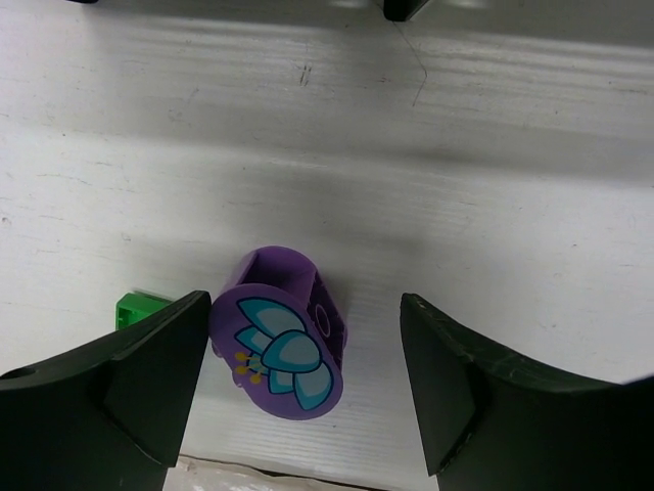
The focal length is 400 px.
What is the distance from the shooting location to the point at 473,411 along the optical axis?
78 millimetres

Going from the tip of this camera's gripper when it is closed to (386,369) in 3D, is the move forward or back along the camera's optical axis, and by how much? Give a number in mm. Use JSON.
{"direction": "forward", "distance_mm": 31}

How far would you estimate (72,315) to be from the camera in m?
0.19

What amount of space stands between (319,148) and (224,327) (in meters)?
0.07

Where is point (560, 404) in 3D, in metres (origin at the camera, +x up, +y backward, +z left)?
(-0.019, -0.049, -0.030)

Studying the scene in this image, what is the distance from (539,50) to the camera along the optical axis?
12.0 cm

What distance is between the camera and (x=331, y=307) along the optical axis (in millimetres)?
162

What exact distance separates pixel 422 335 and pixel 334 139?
0.234 feet

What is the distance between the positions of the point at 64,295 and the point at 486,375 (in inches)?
7.28

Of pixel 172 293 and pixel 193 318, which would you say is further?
pixel 172 293

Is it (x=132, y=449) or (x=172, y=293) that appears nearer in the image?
(x=132, y=449)

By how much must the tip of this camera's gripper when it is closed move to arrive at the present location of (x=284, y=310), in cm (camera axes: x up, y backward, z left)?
(-0.2, 2.5, 0.5)

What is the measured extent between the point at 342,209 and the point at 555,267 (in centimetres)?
8.3

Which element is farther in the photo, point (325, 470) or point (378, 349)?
point (325, 470)

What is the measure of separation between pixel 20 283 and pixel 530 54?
22.4cm

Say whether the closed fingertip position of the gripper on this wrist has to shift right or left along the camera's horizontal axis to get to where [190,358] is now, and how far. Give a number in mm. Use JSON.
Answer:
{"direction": "left", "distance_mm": 35}

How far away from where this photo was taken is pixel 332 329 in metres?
0.15

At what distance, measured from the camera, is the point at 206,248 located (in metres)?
0.16

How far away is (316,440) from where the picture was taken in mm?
206

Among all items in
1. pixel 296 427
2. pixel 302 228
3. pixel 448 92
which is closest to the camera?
pixel 448 92

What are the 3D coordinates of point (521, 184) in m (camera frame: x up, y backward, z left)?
(0.022, -0.139, -0.070)

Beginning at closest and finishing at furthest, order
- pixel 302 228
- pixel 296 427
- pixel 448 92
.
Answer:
1. pixel 448 92
2. pixel 302 228
3. pixel 296 427

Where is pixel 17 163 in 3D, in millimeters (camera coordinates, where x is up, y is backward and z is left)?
(34, -156, 119)

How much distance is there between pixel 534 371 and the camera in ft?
0.23

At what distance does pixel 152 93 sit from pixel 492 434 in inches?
5.58

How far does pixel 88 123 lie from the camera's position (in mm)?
146

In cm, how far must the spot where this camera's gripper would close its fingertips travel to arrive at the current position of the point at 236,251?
3.5
